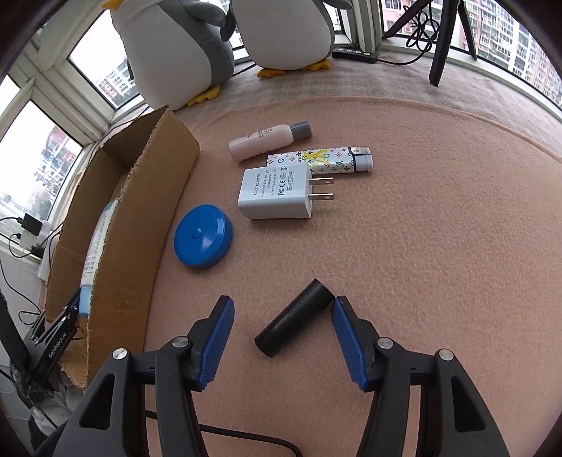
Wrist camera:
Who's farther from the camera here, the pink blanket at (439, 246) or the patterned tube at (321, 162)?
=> patterned tube
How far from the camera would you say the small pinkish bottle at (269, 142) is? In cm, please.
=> 16.8
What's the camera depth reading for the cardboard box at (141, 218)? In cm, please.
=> 14.1
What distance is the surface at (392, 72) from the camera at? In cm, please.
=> 19.0
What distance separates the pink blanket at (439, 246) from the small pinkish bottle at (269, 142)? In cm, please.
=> 15.2
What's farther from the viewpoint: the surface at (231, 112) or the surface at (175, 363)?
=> surface at (231, 112)
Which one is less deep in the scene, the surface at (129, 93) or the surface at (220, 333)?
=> surface at (220, 333)
